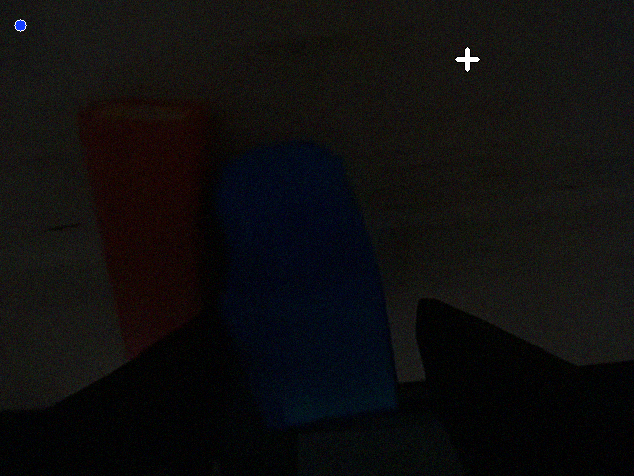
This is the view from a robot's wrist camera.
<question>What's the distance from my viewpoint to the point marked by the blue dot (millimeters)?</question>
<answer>87</answer>
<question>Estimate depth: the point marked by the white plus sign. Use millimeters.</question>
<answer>96</answer>
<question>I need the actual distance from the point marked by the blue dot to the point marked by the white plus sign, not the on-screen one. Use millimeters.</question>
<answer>97</answer>
